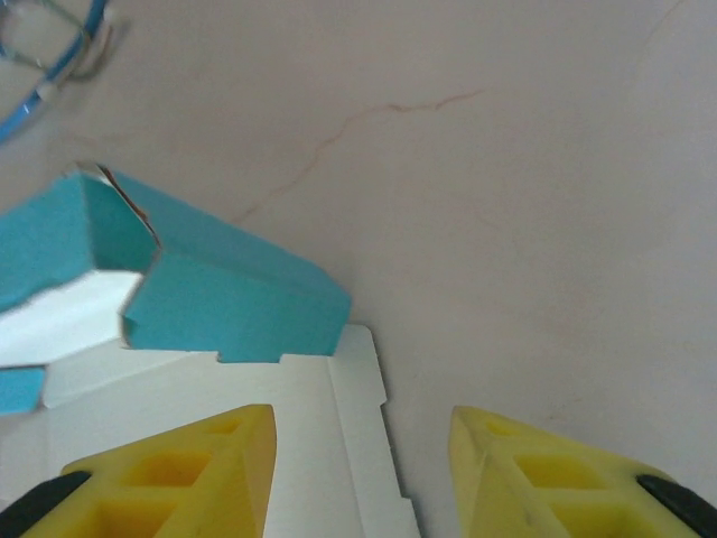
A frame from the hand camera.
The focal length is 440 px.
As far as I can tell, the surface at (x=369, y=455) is 0.194 meters from the camera.
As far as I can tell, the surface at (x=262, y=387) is 0.220 meters from the camera.
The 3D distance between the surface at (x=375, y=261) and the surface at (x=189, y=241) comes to 0.109 meters.
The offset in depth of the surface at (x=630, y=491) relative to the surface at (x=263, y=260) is -0.096 meters.
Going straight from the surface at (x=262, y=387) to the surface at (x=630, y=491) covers 0.183 meters.
